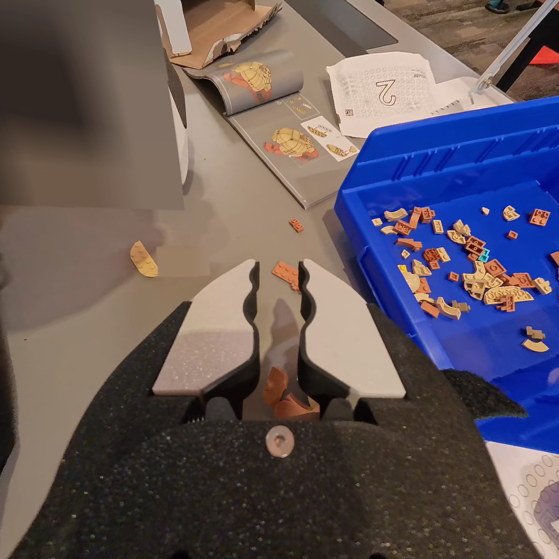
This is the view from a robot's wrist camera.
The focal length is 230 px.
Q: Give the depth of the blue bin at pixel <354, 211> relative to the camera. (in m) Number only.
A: 0.209
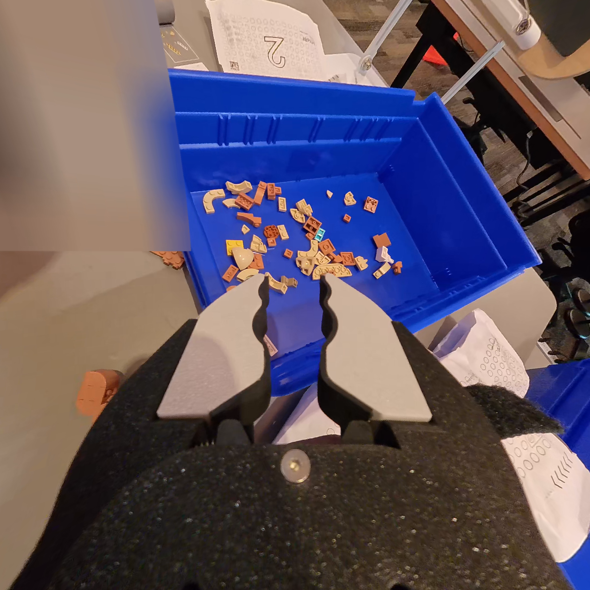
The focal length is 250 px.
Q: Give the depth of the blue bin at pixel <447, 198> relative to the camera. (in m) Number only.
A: 0.285
